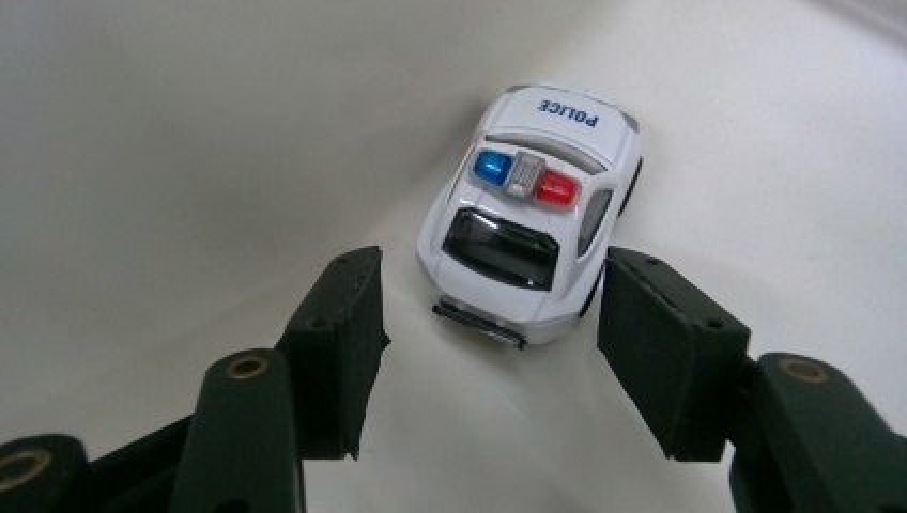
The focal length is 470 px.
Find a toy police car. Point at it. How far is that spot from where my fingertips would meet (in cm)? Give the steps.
Where the fingertips would meet: pixel (489, 283), depth ≈ 11.2 cm
Toy police car: pixel (533, 219), depth ≈ 10.2 cm
Ahead = object depth - fingertip depth = 10.2 - 11.2 = -1.0 cm
Right of the fingertips ≈ 0.9 cm
Down from the fingertips ≈ -1.5 cm
Straight-line distance = sqrt(ahead^2 + right^2 + down^2) = sqrt((-1.0)^2 + 0.9^2 + (-1.5)^2) = 2.0 cm
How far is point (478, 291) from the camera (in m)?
0.105
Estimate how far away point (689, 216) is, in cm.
12.2
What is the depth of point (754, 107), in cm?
12.5
